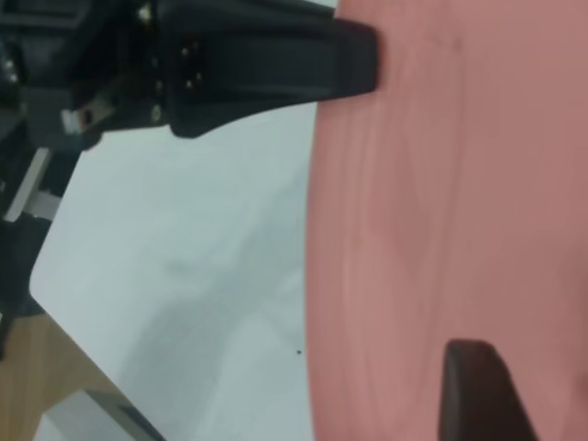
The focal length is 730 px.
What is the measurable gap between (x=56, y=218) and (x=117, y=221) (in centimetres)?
14.9

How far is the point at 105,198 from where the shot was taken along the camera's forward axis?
0.764 meters

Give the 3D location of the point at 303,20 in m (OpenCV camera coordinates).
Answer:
(0.003, -0.072, 0.262)

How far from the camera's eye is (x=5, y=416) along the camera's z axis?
258.7cm

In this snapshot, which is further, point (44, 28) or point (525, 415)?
point (44, 28)

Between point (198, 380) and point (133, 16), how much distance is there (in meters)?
0.359

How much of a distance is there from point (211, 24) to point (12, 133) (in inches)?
41.28

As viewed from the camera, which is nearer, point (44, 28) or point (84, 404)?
point (44, 28)

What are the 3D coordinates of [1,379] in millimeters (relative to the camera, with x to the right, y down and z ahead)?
(-1070, 582, 2697)

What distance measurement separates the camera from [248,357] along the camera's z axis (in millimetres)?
515

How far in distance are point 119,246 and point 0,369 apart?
2282mm

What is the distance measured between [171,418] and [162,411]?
1.6cm

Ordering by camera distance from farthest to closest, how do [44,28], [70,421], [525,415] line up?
[70,421] → [44,28] → [525,415]

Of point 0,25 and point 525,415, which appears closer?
point 525,415

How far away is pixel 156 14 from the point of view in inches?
9.79

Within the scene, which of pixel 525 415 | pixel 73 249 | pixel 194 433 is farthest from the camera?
pixel 73 249

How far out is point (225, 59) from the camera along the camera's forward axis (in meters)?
0.263

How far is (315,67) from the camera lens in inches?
10.53

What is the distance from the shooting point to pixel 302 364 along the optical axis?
0.473 meters

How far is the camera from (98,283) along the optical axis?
0.716m

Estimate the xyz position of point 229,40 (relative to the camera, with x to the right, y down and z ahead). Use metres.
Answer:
(-0.023, -0.065, 0.260)

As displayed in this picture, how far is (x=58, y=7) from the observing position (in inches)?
9.07

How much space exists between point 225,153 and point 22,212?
745 mm
